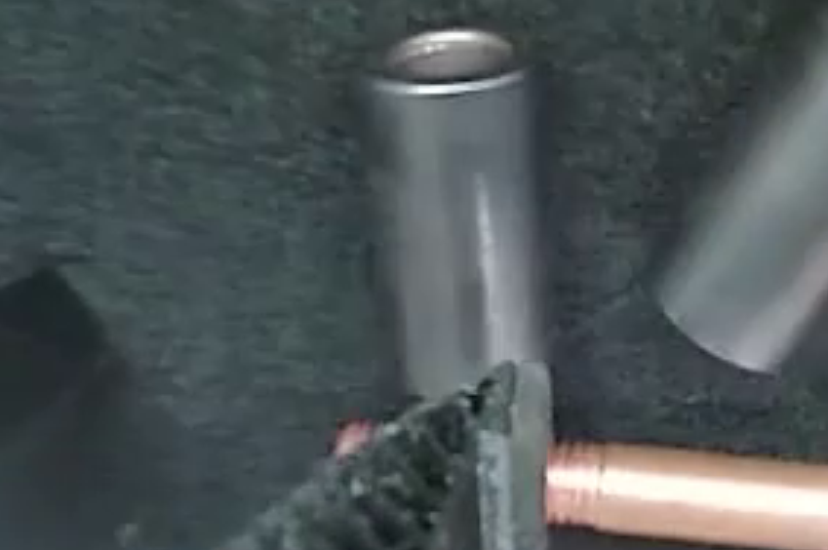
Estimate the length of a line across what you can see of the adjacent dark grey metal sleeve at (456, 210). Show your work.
Actual size ≈ 1.8 cm
Edge pixels: (375, 218), (532, 204)
Size in the image = sqrt((532 - 375)^2 + (218 - 204)^2) = 158 px
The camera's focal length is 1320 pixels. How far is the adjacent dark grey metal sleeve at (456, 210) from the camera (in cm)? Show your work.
Distance from the camera = focal length * actual size / size in the image = 1320 * 1.8 / 158 = 15.0 cm
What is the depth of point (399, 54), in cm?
14.4
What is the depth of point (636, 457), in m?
0.162
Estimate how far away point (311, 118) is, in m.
0.156
